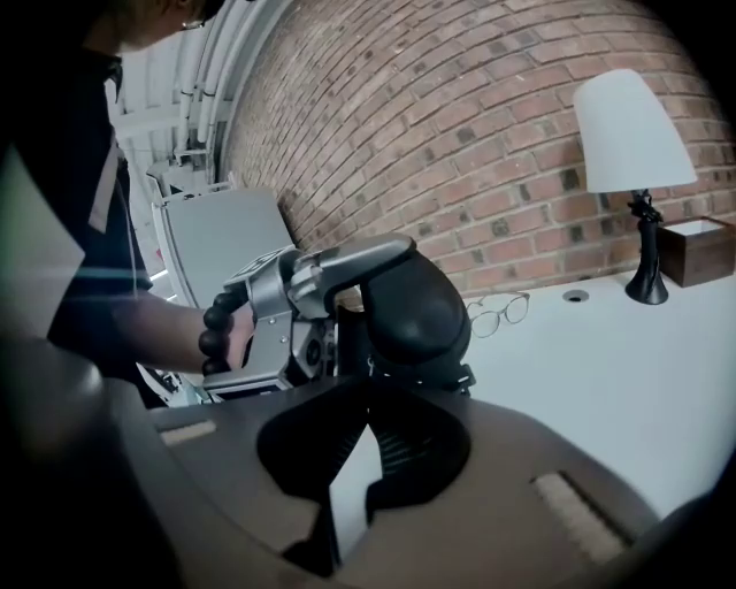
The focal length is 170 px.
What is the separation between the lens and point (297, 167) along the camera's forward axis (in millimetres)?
667

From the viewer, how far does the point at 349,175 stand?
0.539 metres

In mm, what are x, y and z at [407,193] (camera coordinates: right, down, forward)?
(100, -269, 455)

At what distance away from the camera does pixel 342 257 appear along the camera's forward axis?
0.128 m

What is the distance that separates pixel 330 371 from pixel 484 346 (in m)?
0.281

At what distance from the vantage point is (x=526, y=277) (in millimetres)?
351

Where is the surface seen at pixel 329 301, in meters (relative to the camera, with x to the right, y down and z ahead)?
(-0.037, 0.012, 0.146)

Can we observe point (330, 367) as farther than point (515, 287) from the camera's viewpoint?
No

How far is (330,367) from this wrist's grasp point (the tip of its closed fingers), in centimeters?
3.6

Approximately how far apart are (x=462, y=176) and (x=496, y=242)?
18.0 centimetres

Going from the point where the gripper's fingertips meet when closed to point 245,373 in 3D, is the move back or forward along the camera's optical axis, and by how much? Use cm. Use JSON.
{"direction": "back", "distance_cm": 2.7}

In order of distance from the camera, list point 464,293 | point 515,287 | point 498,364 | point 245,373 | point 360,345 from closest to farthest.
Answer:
point 245,373, point 360,345, point 498,364, point 515,287, point 464,293

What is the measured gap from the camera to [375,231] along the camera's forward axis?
57.6 cm

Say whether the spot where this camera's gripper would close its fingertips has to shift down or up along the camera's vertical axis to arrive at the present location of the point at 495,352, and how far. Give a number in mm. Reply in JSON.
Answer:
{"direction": "down", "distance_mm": 57}

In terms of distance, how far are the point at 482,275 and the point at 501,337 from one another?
206mm

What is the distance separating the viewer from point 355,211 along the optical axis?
0.589 meters

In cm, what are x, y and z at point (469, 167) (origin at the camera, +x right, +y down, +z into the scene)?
(23.1, -28.7, 33.1)

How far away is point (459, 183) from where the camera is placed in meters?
0.363

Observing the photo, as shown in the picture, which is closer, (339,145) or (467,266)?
(467,266)

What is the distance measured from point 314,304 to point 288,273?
0.037 metres

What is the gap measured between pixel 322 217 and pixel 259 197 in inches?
14.07

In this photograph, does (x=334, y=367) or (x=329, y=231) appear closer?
(x=334, y=367)

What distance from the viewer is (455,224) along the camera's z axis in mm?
414

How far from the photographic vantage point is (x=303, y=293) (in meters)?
0.131

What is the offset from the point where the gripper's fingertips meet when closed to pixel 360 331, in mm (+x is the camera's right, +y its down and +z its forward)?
(-4, -13, 51)

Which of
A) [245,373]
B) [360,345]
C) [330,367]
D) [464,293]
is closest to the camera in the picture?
[245,373]

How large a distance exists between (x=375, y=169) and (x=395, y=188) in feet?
0.300
